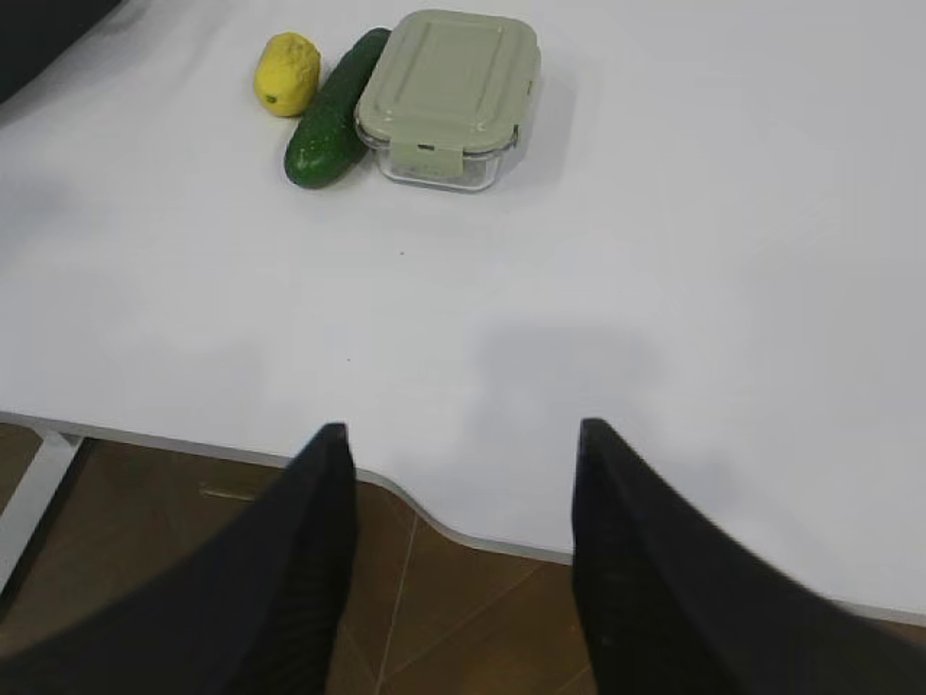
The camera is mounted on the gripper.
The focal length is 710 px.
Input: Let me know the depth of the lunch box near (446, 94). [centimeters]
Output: 45.0 cm
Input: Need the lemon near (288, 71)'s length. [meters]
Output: 0.060 m
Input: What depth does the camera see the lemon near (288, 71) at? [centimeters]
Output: 49.9 cm
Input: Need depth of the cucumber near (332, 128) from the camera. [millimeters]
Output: 469 mm
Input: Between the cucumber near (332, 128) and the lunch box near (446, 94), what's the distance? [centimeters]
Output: 8.0 cm
